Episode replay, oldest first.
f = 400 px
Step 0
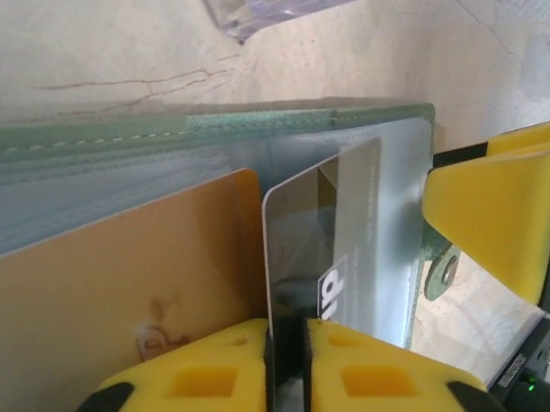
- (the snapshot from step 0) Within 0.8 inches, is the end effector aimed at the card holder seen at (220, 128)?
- No
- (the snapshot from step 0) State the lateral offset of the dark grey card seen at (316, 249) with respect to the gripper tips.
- 0.3 inches to the right, more or less.
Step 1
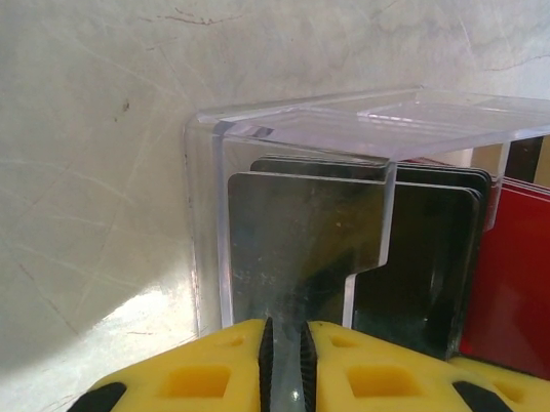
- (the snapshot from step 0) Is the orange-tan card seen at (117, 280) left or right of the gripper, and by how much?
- Approximately 1.2 inches to the left.
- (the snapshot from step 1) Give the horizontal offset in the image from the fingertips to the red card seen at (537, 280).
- My estimate is 2.3 inches to the right.
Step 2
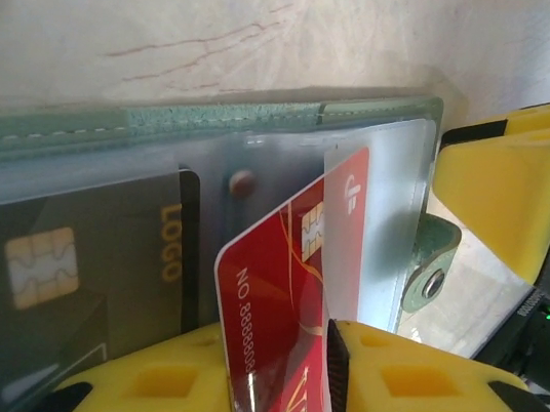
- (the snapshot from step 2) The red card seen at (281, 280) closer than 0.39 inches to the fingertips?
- No
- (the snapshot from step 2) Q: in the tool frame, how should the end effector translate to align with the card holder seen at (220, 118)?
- That's 0.5 inches to the left and 2.0 inches up.
